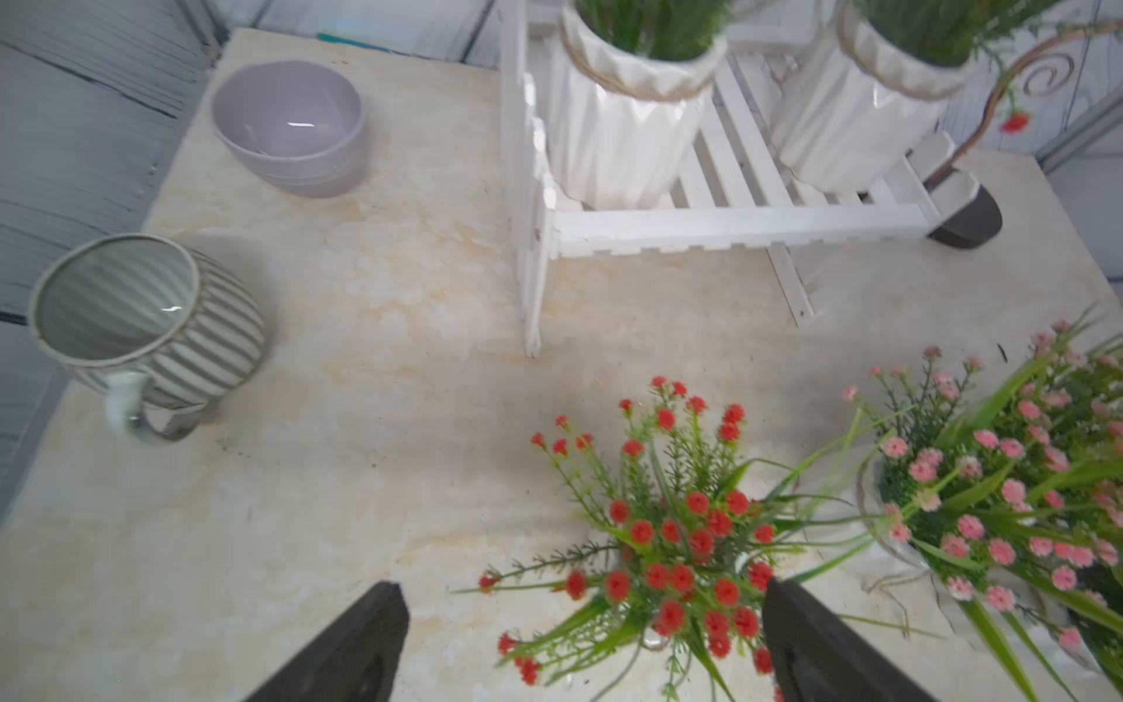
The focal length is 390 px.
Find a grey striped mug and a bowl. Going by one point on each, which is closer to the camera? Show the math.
Grey striped mug: at (142, 315), depth ≈ 27.5 cm
Bowl: at (286, 108), depth ≈ 35.6 cm
Depths: 27.5 < 35.6
Closer to the camera: grey striped mug
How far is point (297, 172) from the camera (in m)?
0.318
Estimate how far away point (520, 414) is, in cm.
32.4
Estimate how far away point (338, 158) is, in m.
0.323
